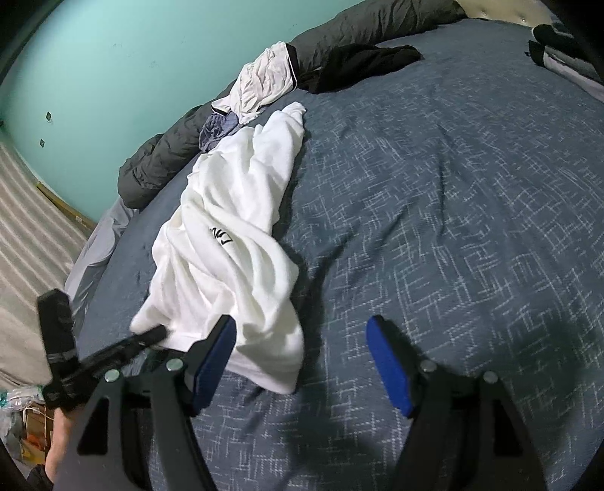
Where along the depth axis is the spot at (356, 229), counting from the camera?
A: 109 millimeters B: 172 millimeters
B

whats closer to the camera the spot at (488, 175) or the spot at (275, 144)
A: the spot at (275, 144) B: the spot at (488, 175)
B

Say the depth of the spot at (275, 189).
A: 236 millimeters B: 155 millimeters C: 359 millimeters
A

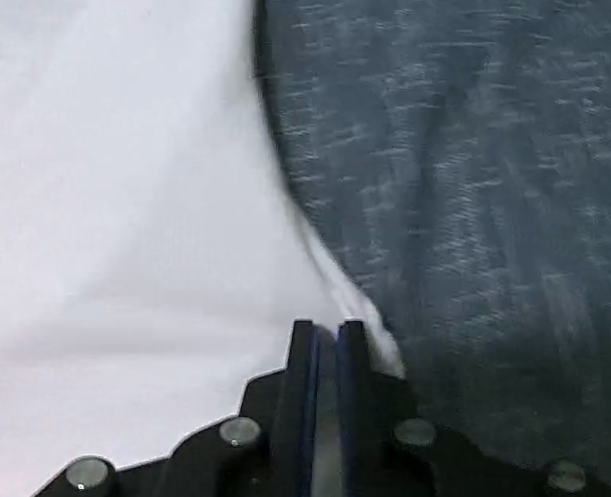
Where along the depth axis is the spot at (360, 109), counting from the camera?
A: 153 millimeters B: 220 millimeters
A

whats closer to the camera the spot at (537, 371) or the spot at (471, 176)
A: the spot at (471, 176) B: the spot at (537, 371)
B

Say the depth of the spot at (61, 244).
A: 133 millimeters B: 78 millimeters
A

